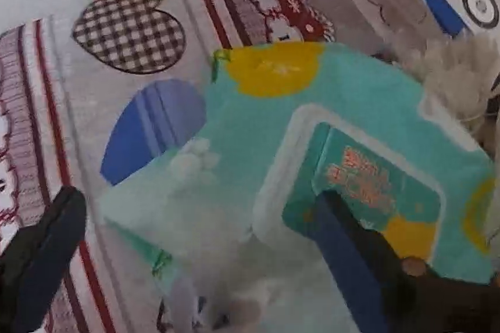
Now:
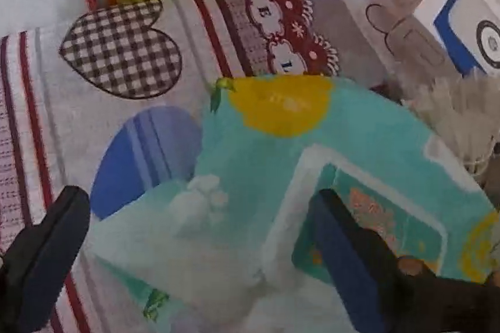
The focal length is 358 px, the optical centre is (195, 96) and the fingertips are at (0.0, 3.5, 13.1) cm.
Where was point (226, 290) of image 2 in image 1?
[219, 245]
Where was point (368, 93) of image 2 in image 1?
[360, 56]
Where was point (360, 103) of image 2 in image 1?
[352, 66]
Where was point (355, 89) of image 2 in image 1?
[347, 53]
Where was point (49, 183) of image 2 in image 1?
[64, 153]
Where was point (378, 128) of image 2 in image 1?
[371, 90]
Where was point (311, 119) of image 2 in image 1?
[302, 82]
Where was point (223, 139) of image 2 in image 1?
[220, 105]
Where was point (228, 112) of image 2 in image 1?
[224, 80]
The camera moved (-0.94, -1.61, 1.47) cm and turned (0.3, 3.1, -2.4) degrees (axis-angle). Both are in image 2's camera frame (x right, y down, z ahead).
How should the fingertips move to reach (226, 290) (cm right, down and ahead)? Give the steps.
Same point in image 1: (219, 245)
Lens distortion: too large to triangulate
Estimated depth ≈ 11.2 cm
Right of the camera ≈ 1.1 cm
Down from the camera ≈ 6.8 cm
Offset = (right, down, depth) − fingertips = (1.1, 6.8, 11.2) − (0.0, 3.5, 13.1) = (1.1, 3.3, -1.9) cm
Between the fingers? no
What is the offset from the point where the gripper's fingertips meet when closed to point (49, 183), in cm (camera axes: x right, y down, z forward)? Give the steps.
Same point in image 1: (64, 153)
Lens distortion: too large to triangulate
Estimated depth ≈ 17.8 cm
Right of the camera ≈ -7.9 cm
Down from the camera ≈ 4.7 cm
Offset = (right, down, depth) − fingertips = (-7.9, 4.7, 17.8) − (0.0, 3.5, 13.1) = (-7.9, 1.2, 4.7) cm
Between the fingers? no
